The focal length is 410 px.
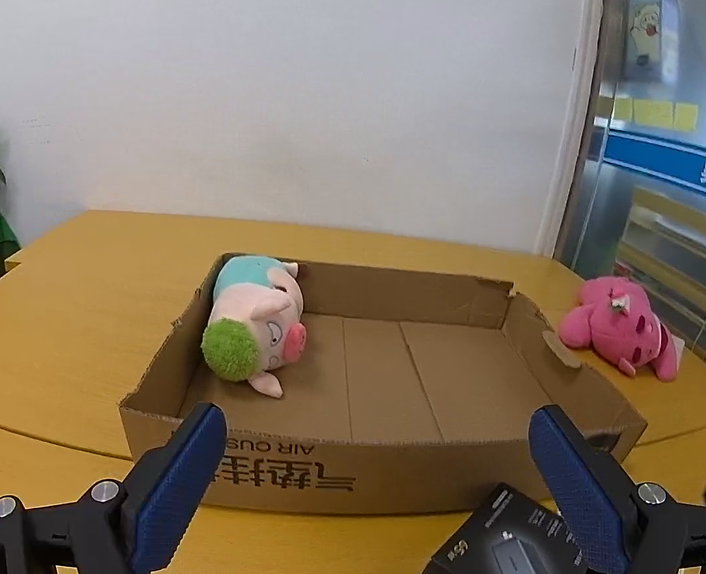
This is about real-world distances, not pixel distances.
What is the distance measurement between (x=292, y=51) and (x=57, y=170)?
0.72 metres

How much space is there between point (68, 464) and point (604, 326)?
0.73 meters

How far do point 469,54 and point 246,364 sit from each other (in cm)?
96.6

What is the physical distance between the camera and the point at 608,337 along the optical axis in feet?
1.83

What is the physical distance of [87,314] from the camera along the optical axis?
0.49 metres

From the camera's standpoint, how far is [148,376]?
0.28m

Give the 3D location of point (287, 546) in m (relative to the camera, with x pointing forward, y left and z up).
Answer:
(0.254, 0.051, -0.191)

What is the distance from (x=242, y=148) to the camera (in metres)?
0.95

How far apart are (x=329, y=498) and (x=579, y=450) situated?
9.37 inches

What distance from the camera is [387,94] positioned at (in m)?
0.94

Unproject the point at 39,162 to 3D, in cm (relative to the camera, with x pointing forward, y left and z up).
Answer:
(86.0, 90.0, 35.5)

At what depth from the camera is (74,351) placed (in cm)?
40.6

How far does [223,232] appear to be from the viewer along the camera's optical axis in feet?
2.95

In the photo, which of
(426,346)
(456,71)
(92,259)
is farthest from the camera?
(456,71)

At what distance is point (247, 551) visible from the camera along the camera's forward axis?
0.24 m

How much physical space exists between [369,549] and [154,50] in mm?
1094

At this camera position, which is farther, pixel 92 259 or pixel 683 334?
pixel 683 334

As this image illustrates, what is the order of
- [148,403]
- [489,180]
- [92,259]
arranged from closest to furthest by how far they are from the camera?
[148,403], [92,259], [489,180]

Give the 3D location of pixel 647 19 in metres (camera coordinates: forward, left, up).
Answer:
(0.751, -0.842, 0.793)

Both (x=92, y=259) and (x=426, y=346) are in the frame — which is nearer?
(x=426, y=346)

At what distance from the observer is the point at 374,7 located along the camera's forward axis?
0.84 m

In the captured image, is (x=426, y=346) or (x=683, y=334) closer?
(x=426, y=346)

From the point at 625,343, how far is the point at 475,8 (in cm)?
90.4
